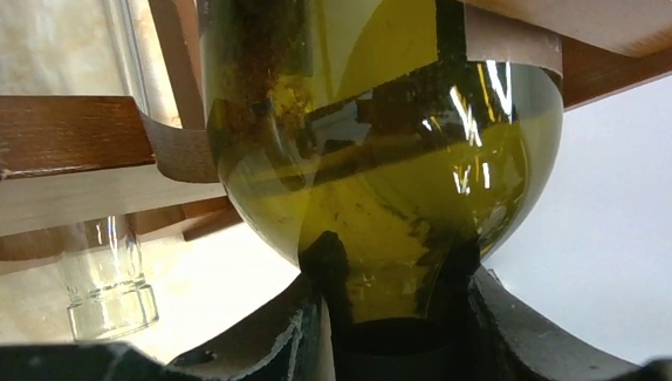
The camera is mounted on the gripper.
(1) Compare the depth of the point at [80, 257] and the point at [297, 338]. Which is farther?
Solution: The point at [80, 257], I'd say.
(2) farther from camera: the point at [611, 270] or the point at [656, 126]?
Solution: The point at [611, 270] sits farther back.
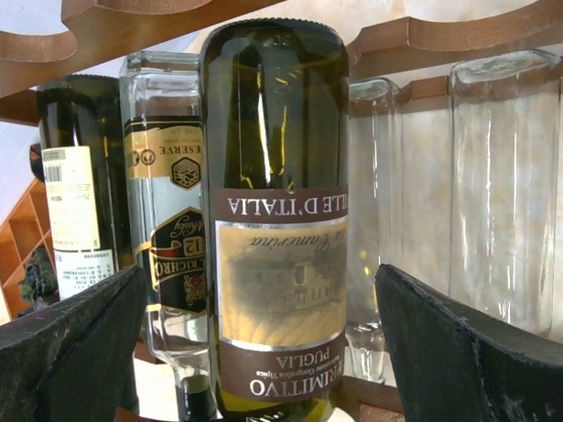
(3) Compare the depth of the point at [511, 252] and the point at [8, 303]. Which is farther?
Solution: The point at [8, 303], I'd say.
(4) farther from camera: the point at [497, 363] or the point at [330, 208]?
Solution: The point at [330, 208] sits farther back.
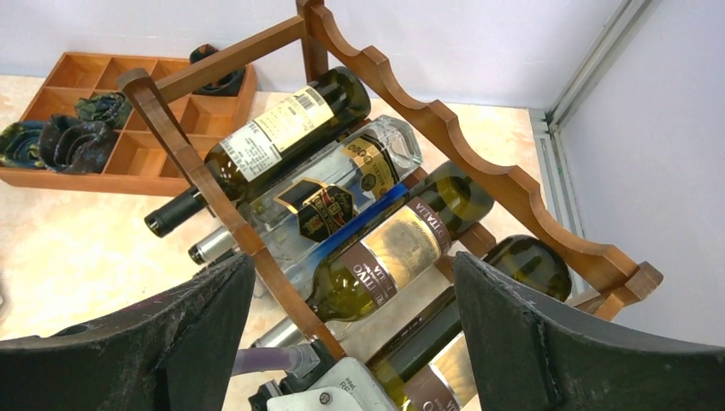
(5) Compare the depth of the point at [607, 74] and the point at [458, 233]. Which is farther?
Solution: The point at [607, 74], I'd say.
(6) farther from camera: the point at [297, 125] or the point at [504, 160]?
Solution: The point at [504, 160] sits farther back.
